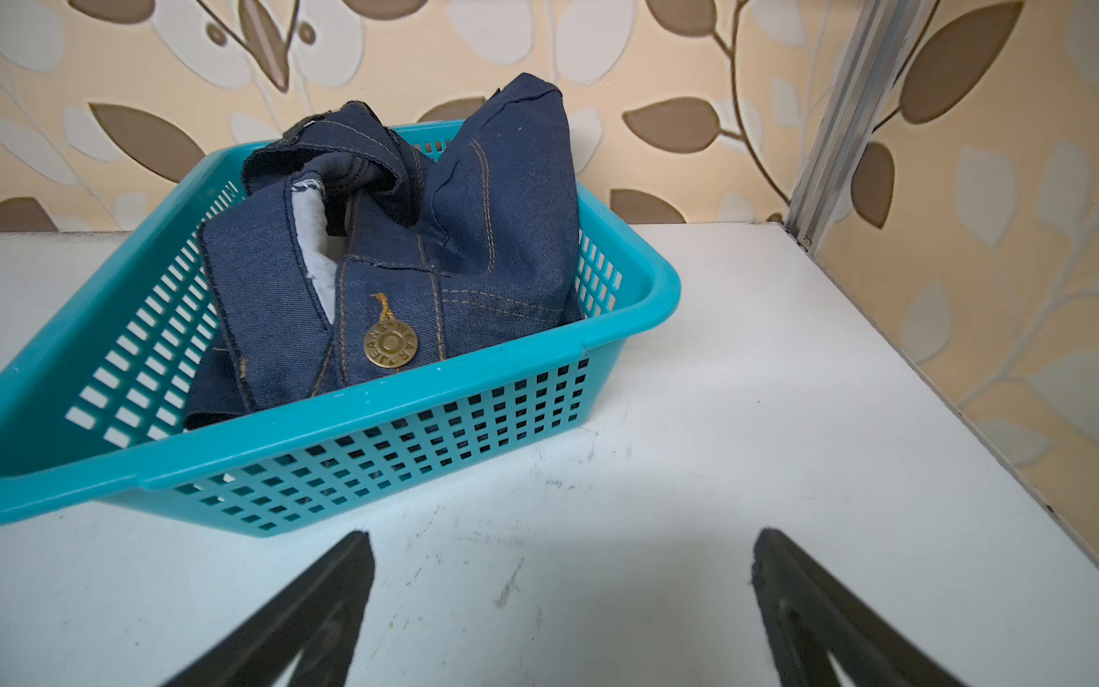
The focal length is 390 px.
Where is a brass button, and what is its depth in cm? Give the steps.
Pixel: (391, 344)
Opposite edges: (372, 362), (408, 326)
Span in pixels = √((408 − 372)² + (362 − 326)²) = 51 px
Physical span ≈ 1.9 cm
Distance = focal length × physical span / span in pixels = 390 × 1.9 / 51 = 14.5 cm
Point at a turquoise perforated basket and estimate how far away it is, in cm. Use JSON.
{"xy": [272, 470], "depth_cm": 14.6}
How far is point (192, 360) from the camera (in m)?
0.206
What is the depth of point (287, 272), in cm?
17.0
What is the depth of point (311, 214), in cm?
18.2
